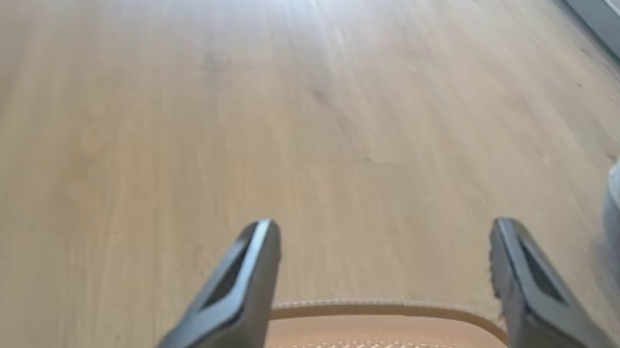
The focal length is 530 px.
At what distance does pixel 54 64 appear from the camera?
0.829 m

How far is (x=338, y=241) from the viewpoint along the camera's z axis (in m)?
0.684

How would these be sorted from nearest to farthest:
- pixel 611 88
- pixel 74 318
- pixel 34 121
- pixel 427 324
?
pixel 427 324
pixel 74 318
pixel 34 121
pixel 611 88

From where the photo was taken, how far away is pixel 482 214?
0.758m

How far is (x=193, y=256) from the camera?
0.638 metres

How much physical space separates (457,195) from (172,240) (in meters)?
0.401

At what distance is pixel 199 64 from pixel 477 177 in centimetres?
47.9

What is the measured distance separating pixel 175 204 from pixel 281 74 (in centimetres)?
32.8

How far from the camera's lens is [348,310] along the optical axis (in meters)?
0.435

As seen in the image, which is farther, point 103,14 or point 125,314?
point 103,14

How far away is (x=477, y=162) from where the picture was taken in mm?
841

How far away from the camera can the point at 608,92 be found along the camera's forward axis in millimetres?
1095

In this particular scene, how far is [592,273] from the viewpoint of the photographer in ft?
2.317

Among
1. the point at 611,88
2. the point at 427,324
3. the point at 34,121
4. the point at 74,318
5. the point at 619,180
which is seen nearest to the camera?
the point at 427,324

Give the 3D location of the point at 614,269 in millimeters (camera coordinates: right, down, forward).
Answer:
(442, 141, 717)

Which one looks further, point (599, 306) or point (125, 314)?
point (599, 306)

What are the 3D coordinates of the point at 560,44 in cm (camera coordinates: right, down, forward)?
(60.5, -31.7, 120.9)

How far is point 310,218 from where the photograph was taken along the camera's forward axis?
0.702 meters

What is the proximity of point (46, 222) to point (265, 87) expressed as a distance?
1.240 ft

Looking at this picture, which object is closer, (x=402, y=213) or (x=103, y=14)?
(x=402, y=213)

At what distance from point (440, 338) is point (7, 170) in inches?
21.15

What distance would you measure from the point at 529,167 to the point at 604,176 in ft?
0.501

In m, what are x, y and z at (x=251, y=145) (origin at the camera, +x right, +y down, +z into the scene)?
(-0.082, -0.041, 0.778)
